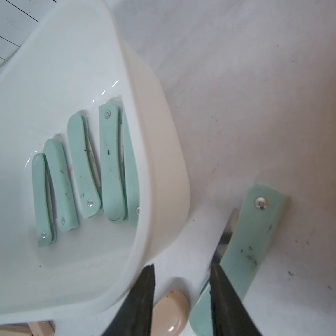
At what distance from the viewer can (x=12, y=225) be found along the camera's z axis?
230 mm

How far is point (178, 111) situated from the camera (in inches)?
5.51

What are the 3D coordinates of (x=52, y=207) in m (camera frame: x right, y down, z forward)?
(-0.128, 0.040, 0.221)

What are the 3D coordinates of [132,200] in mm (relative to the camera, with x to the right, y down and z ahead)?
(-26, 23, 145)

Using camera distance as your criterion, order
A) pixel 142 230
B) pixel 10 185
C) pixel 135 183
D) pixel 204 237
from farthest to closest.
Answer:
pixel 10 185, pixel 135 183, pixel 204 237, pixel 142 230

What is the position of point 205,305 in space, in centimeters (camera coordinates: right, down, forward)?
(2.3, 7.8, 11.3)

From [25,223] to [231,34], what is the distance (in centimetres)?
28.0

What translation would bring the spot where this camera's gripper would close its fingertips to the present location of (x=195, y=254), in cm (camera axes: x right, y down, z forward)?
(1.0, 0.3, 3.0)

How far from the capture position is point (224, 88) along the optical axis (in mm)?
122

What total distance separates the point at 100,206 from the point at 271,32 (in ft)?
0.57

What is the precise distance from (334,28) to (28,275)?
12.03 inches

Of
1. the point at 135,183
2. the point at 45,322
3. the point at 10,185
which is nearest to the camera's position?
the point at 135,183

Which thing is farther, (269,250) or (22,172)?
(22,172)

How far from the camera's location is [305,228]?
0.306ft

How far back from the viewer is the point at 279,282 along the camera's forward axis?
3.84 inches

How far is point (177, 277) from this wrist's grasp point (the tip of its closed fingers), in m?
0.04

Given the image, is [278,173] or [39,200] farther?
[39,200]

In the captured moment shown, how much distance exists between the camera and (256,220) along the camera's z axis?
0.333 feet

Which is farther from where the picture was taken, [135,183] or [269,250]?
[135,183]

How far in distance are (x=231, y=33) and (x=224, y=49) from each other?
0.01 meters

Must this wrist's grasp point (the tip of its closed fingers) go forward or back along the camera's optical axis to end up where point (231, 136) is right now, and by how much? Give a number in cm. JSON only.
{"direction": "forward", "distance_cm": 2.2}

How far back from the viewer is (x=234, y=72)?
119 millimetres

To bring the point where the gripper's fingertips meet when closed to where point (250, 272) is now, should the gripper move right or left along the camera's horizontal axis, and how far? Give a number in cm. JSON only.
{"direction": "right", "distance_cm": 3.7}

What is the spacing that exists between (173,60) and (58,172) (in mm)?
156

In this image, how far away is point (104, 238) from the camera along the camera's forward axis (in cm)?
17.2

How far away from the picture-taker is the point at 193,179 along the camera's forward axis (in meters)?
0.13

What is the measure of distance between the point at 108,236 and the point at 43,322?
0.417 ft
